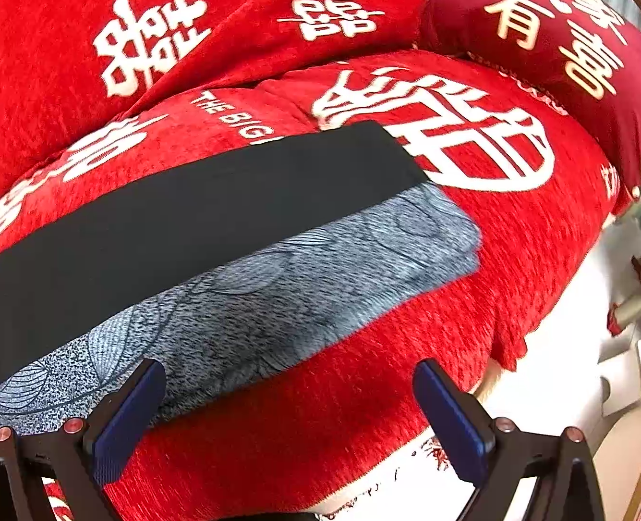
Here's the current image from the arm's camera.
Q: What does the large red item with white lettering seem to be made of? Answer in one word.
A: Fabric
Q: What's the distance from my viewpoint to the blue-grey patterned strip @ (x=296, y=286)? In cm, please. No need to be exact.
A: 14 cm.
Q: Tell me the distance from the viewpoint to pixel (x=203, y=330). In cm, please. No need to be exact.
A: 13 cm.
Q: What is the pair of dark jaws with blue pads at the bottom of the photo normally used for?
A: It is used for gripping and picking up objects.
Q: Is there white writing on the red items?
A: Yes, there is.
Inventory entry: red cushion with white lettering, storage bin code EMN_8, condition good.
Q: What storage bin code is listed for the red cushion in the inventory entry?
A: The storage bin code listed is EMN_8.
